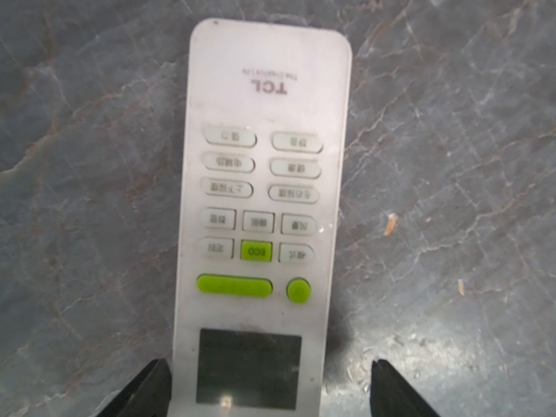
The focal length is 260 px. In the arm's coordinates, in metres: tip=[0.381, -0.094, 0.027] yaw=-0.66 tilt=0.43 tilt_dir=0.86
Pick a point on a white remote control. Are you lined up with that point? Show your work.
White remote control: at (268, 74)
Going straight down, the gripper lands at: (264, 374)
Error right in the picture: about 0.003 m
Error up in the picture: about 0.101 m
Picture right, in the arm's axes = (cos(yaw), sin(yaw)) = (cos(-0.66), sin(-0.66)) = (0.790, -0.613)
Picture up, in the arm's axes = (-sin(yaw), cos(yaw)) = (0.613, 0.790)
Move = error right * picture right + error up * picture up = 0.003 * (0.790, -0.613) + 0.101 * (0.613, 0.790) = (0.064, 0.078) m
Target = tip + move = (0.381, -0.094) + (0.064, 0.078) = (0.445, -0.016) m
Length of the move = sqrt(0.064^2 + 0.078^2) = 0.101 m
Lined up (within 0.02 m)? 0.101 >= 0.02, so no
